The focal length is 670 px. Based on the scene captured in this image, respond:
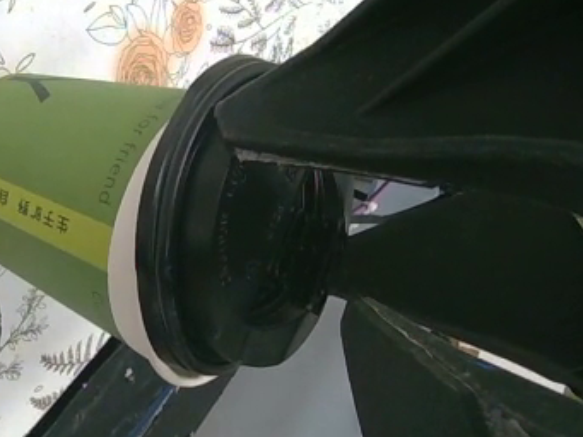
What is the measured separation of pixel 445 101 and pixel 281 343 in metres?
0.085

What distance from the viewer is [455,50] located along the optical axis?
13.6 cm

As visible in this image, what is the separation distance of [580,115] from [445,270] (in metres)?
0.090

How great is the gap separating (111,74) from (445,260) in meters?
0.169

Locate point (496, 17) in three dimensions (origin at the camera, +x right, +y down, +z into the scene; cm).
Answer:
(3.8, -3.7, 13.3)

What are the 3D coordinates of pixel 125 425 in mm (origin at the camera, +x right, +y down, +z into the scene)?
(-93, 117, 365)

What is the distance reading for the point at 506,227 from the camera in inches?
8.30

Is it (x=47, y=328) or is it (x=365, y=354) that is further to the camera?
(x=47, y=328)

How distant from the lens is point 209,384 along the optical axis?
44.2 cm

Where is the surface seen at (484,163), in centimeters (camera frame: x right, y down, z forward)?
(3.3, -1.0, 12.3)

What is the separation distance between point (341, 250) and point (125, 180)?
79 millimetres

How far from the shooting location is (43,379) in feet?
0.959

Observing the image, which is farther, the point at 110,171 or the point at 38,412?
the point at 38,412

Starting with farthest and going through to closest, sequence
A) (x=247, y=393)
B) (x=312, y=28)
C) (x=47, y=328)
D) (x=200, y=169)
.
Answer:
(x=247, y=393) → (x=312, y=28) → (x=47, y=328) → (x=200, y=169)

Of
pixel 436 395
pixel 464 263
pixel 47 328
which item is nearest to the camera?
pixel 436 395

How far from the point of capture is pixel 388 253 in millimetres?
217

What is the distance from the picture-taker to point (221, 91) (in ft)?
0.523

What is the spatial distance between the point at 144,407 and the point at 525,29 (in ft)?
1.022

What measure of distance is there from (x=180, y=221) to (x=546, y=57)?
8.1 centimetres

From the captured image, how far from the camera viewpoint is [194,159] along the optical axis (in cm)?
15.4

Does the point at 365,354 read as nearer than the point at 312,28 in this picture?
Yes

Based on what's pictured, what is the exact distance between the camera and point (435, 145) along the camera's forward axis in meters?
0.129

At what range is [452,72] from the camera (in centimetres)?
13.9
